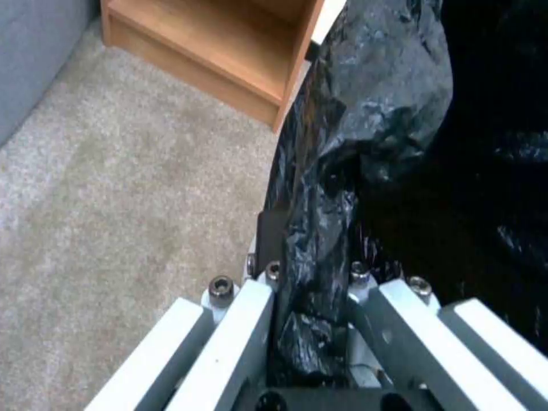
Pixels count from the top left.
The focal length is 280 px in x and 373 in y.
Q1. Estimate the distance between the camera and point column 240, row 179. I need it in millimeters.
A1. 545 millimetres

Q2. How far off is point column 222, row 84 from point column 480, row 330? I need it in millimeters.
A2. 601 millimetres

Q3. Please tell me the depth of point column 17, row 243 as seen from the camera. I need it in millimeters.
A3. 355 millimetres

